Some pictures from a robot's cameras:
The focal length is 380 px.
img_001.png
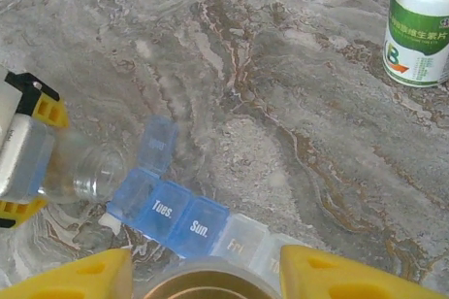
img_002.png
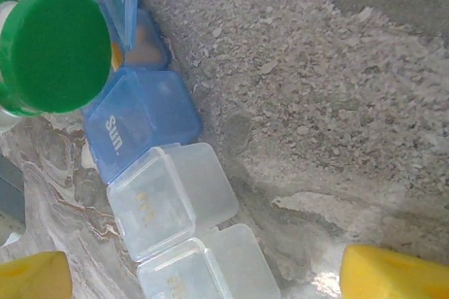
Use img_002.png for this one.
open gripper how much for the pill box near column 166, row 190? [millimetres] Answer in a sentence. To grasp the pill box near column 166, row 190, the gripper must open about 29 mm.
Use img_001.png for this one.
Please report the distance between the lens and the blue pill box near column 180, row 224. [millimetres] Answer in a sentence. The scene depth at the blue pill box near column 180, row 224 is 250 mm.
